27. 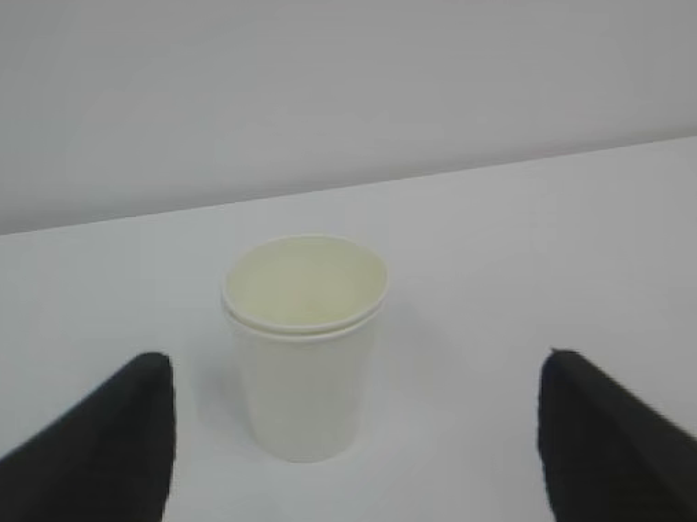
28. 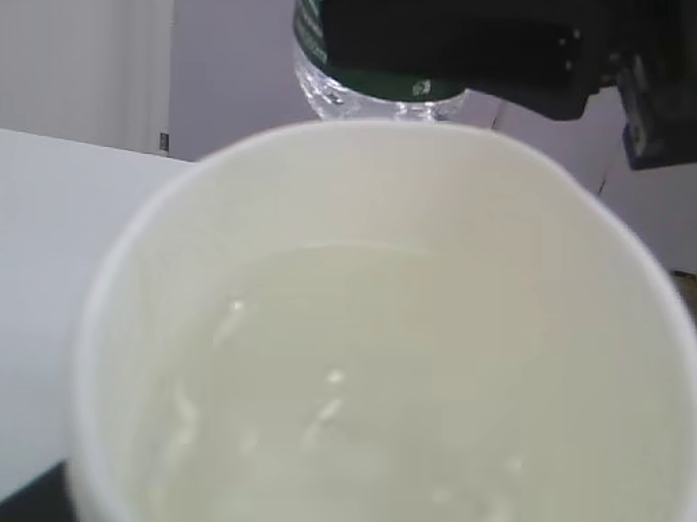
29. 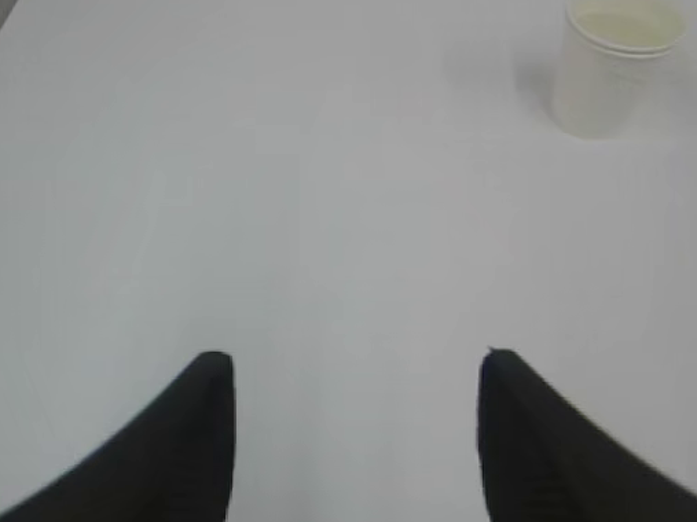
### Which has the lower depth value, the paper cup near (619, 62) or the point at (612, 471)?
the point at (612, 471)

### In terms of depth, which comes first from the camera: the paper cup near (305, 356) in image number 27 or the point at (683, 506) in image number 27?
the point at (683, 506) in image number 27

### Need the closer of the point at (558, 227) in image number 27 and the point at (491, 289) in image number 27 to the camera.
the point at (491, 289) in image number 27

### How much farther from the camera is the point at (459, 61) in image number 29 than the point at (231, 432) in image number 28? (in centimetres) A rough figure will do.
41 cm

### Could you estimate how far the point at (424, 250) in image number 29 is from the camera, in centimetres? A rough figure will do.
42 cm

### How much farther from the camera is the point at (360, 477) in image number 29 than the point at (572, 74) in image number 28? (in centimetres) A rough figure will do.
17 cm

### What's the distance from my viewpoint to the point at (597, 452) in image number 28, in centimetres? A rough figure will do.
9 cm

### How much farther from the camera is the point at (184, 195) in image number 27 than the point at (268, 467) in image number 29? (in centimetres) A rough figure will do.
21 cm

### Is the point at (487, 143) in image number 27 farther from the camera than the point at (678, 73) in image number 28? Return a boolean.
true

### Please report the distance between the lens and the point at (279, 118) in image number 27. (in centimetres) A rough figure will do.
53 cm

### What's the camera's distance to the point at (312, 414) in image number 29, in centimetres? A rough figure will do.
36 cm

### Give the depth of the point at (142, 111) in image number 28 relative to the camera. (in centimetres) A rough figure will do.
143 cm

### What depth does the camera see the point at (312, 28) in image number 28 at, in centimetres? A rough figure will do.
19 cm

